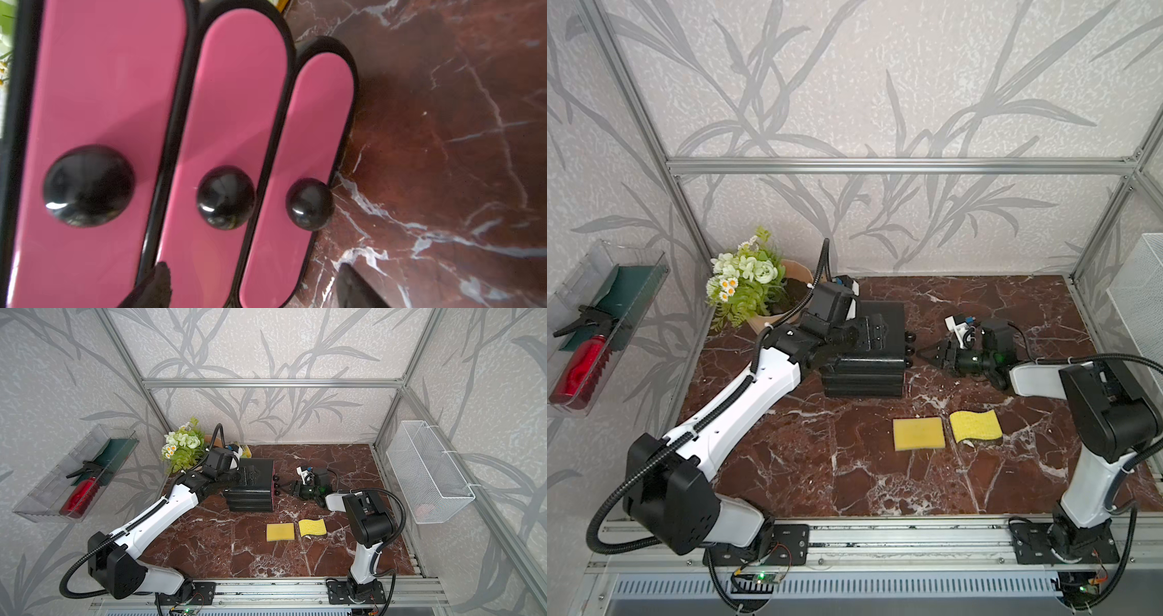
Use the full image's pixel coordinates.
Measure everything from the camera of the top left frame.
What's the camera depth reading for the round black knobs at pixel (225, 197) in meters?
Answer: 0.113 m.
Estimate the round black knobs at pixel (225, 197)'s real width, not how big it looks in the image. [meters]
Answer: 0.030 m.
